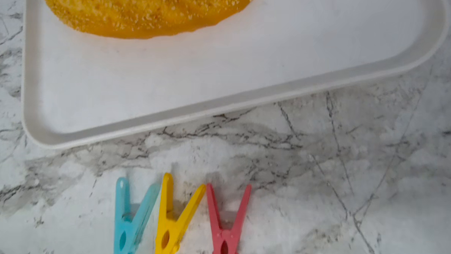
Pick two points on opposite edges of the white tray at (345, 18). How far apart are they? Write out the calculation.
Physical span ≈ 30.7 cm
Edge pixels: (24, 42), (440, 42)
Span in the image = 440 − 24 = 416 px
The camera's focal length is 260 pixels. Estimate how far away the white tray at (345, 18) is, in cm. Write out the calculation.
Depth = focal length × physical span / span in the image = 260 × 30.7 / 416 = 19.2 cm
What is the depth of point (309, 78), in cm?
17.3
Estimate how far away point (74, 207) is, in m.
0.197
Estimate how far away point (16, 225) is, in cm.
20.5
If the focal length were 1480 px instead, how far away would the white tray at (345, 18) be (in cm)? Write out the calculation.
Depth = focal length × physical span / span in the image = 1480 × 30.7 / 416 = 109.2 cm
